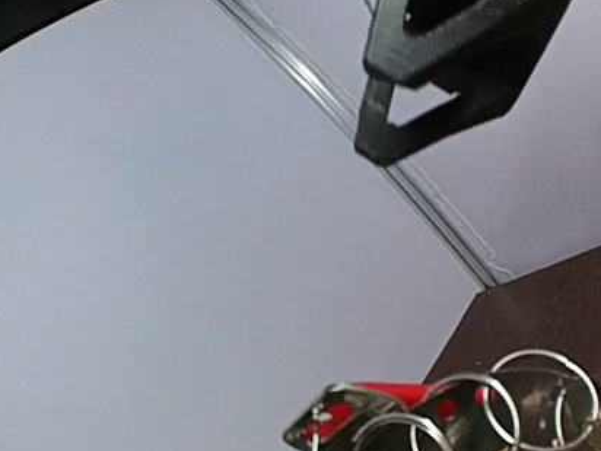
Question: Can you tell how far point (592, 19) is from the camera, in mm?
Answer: It's about 557 millimetres away.

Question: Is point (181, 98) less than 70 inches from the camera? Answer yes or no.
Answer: yes

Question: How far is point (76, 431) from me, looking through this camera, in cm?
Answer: That's 57.9 centimetres.

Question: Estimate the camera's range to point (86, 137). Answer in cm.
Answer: Depth: 74.7 centimetres.

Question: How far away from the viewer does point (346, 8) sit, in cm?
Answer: Depth: 81.8 centimetres.

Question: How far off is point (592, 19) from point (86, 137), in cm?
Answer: Around 78.6 centimetres.

